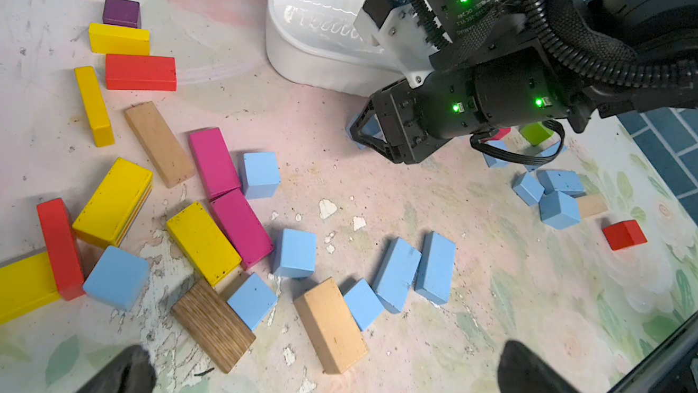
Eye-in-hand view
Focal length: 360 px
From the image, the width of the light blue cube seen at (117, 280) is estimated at 3 cm.
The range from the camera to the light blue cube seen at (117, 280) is 24 cm.
